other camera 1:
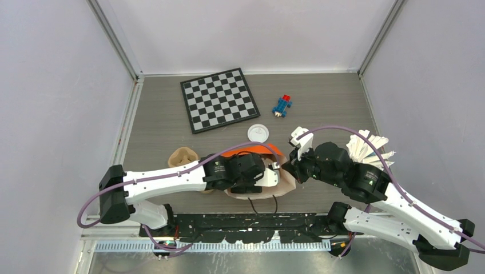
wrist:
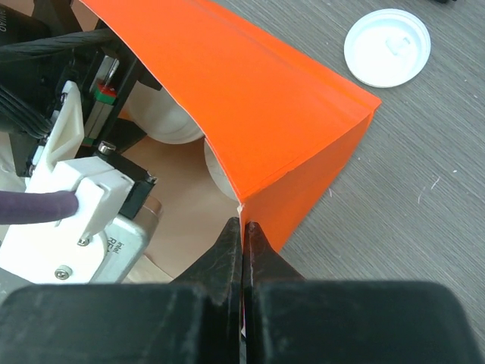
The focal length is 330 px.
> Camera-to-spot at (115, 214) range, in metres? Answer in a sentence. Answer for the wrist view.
The camera sees the spot at (115, 214) at a depth of 0.106 metres.
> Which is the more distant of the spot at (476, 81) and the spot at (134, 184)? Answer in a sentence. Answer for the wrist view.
Of the spot at (476, 81) and the spot at (134, 184), the camera is farther from the spot at (476, 81).
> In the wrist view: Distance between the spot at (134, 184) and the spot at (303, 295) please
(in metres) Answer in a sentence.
The actual distance between the spot at (134, 184) and the spot at (303, 295) is close to 0.095 metres.
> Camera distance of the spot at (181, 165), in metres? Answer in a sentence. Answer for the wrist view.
Along the camera's viewing axis, the spot at (181, 165) is 0.314 metres out.
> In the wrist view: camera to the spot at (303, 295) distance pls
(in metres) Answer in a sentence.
The depth at the spot at (303, 295) is 0.033 metres.
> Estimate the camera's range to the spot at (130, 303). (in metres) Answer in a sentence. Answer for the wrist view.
The distance between the lens and the spot at (130, 303) is 0.033 metres.
